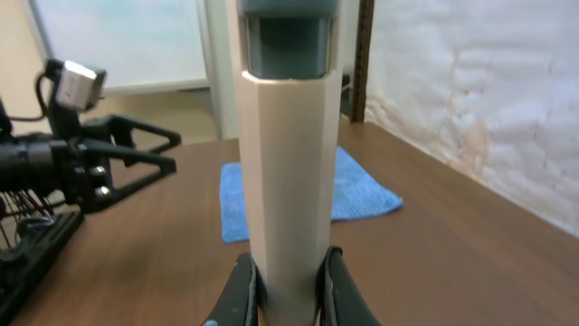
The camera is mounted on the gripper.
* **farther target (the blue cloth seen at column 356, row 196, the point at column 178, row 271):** blue cloth seen at column 356, row 196
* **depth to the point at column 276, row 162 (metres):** 0.068
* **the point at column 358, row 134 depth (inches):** 33.7
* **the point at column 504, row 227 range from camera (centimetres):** 44.1
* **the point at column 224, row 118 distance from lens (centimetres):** 151.7
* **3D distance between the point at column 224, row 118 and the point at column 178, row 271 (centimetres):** 119.2
